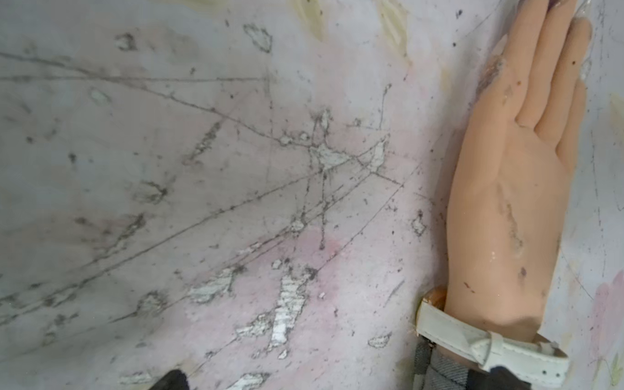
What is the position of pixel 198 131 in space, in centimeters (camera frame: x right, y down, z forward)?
(-3.8, -2.0, 11.0)

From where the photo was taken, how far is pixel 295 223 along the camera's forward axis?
0.13m

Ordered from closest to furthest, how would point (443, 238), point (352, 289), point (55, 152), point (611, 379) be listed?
point (55, 152) < point (352, 289) < point (443, 238) < point (611, 379)

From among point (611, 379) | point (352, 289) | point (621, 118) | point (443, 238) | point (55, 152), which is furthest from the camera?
point (611, 379)

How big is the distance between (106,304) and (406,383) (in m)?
0.16

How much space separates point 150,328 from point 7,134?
67 millimetres

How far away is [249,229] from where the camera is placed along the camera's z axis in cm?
12.1

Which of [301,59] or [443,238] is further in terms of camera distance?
[443,238]

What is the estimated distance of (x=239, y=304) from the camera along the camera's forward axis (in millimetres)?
123

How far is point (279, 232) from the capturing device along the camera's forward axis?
0.13m

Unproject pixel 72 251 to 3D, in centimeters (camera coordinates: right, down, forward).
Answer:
(-7.2, 1.7, 9.9)

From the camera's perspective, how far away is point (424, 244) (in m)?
0.16

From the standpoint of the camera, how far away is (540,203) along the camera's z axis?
0.15 meters

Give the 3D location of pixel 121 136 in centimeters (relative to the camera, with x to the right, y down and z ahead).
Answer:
(-5.8, -1.6, 10.1)

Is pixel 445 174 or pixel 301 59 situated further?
pixel 445 174

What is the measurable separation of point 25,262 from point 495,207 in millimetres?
171

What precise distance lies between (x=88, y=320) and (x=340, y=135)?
10.8 cm

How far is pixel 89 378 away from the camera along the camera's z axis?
105 mm

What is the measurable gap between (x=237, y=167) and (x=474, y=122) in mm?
111

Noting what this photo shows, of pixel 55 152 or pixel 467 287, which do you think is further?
pixel 467 287

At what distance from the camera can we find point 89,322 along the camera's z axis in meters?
0.10

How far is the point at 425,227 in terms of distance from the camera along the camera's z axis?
162 mm

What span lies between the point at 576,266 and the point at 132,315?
1.062 ft
